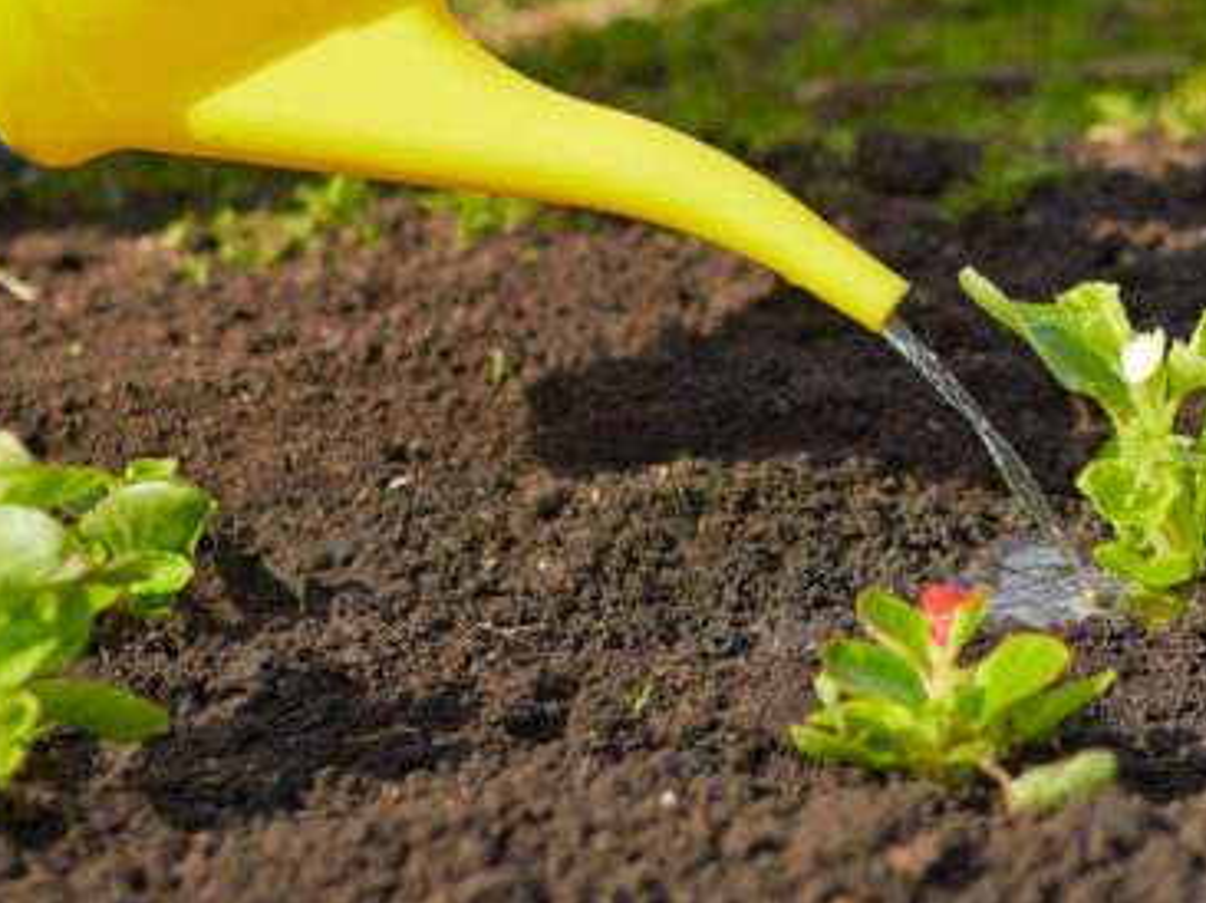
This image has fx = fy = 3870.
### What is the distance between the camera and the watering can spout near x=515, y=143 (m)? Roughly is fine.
1.27m

